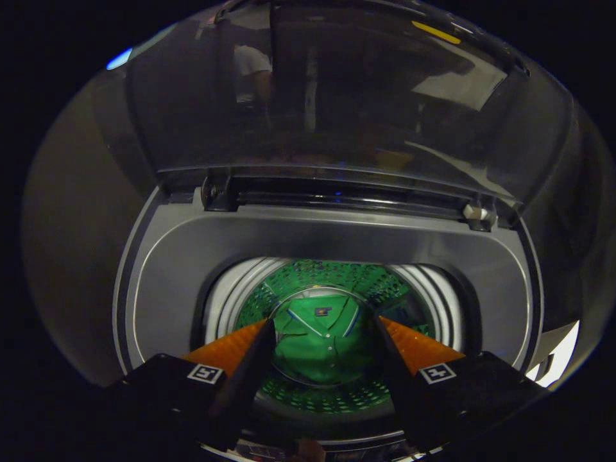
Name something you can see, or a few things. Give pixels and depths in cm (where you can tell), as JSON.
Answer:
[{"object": "washing machine", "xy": [322, 237]}, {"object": "drum", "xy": [354, 276]}, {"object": "dark hinge", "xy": [218, 192], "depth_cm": 16.7}, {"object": "lid", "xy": [329, 96]}]

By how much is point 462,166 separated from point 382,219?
0.098m

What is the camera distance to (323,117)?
0.418ft

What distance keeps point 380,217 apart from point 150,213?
0.202 meters

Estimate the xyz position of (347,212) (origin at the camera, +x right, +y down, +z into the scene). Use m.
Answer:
(0.031, -0.017, 0.163)

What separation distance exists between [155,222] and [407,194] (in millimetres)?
227

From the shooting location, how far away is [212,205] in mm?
161

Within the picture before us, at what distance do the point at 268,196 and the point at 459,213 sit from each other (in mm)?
188

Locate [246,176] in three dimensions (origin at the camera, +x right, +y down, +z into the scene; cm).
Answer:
(-5.3, -5.3, 16.8)

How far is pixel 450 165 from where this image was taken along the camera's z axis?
146 mm

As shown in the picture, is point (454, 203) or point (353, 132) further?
point (454, 203)

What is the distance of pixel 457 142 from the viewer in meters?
0.127

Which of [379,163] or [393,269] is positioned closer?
[379,163]

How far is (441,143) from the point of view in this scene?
132mm

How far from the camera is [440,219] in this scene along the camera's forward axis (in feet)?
0.546

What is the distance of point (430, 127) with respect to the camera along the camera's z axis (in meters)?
0.122

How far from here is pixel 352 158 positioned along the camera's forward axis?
15.3 cm

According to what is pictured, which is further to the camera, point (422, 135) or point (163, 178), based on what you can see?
point (163, 178)
